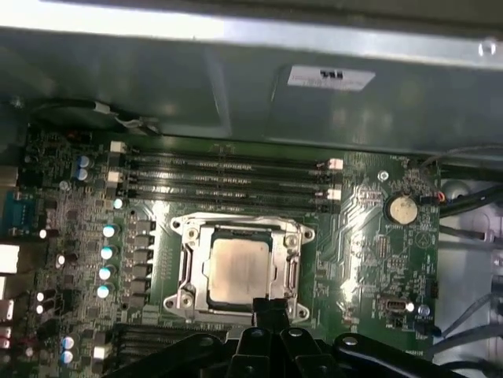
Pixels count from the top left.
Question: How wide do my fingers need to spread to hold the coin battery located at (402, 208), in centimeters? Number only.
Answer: 2.3

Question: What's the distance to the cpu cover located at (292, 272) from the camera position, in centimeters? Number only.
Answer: 21.5

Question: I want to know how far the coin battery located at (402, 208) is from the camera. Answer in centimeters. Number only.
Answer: 22.1

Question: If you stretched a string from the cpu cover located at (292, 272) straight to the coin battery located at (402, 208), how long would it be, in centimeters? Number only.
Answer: 9.0

